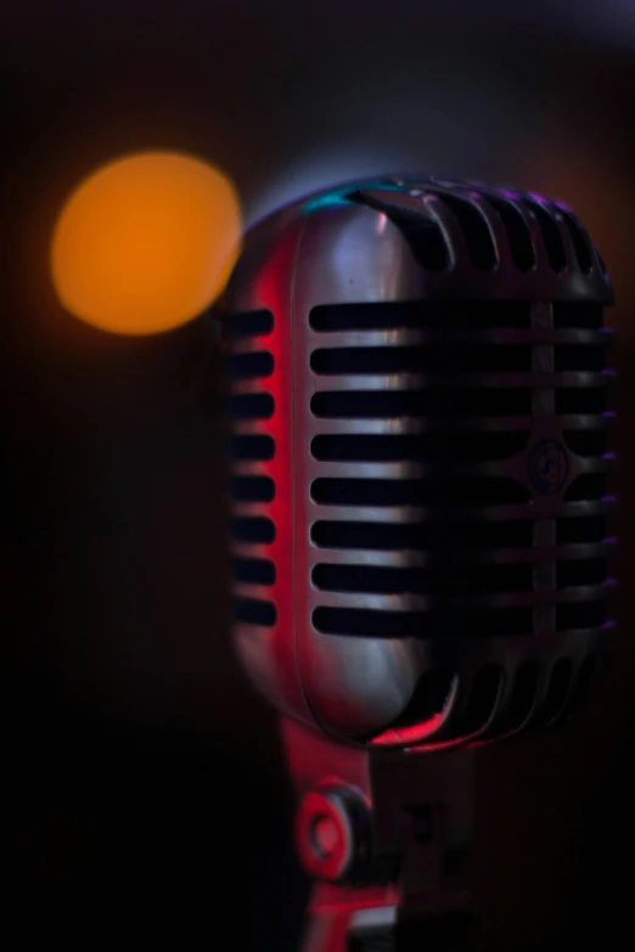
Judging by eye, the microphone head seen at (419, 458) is 491 millimeters from the camera.
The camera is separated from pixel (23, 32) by 556 millimeters.
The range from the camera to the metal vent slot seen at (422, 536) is 492 millimeters.
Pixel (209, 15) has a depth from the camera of 575 millimeters.
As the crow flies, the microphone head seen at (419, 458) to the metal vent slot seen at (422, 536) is 16 millimeters.
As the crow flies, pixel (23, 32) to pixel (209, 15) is 47 millimeters.
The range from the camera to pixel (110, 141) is 565 millimeters.
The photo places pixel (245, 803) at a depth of 589 millimeters.
